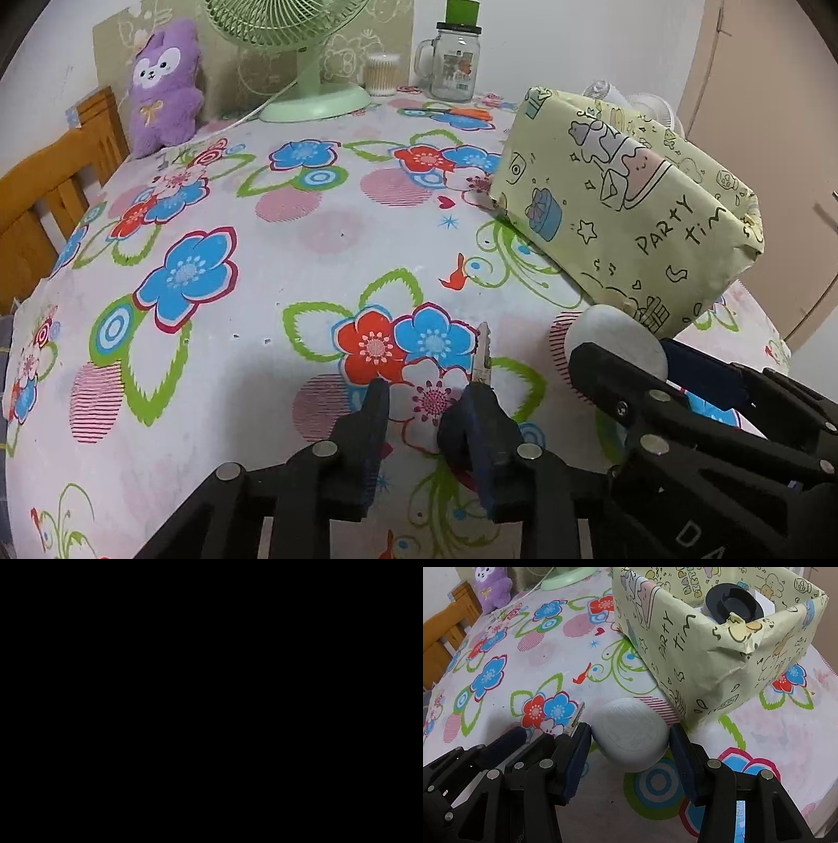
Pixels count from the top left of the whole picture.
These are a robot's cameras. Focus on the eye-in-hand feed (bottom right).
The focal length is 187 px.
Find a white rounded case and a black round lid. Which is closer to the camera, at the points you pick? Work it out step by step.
White rounded case: pixel (630, 738), depth ≈ 10.8 cm
Black round lid: pixel (732, 602), depth ≈ 15.8 cm
Comparison: 10.8 < 15.8
Closer to the camera: white rounded case
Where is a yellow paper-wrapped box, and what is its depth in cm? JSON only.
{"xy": [706, 642], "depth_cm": 7.3}
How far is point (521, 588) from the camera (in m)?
0.506
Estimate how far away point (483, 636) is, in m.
0.339
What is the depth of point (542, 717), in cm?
17.2
